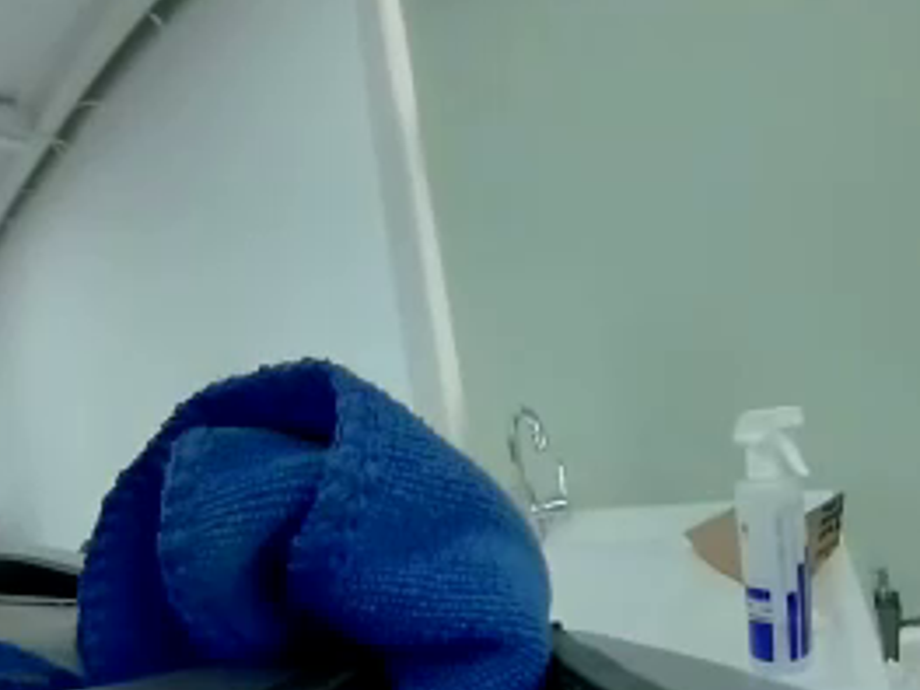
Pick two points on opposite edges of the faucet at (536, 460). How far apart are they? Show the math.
Real span ≈ 20.8 cm
Edges: (521, 412), (555, 515)
Apparent span = √((555 - 521)² + (515 - 412)²) = 108 px
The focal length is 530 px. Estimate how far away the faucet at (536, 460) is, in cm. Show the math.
Distance from the camera = focal length × real span / apparent span = 530 × 20.8 / 108 = 102.1 cm
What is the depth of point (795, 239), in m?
0.949
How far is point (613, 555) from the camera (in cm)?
84.6
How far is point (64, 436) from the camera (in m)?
2.375
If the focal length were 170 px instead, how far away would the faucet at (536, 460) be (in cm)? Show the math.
Distance from the camera = focal length × real span / apparent span = 170 × 20.8 / 108 = 32.7 cm
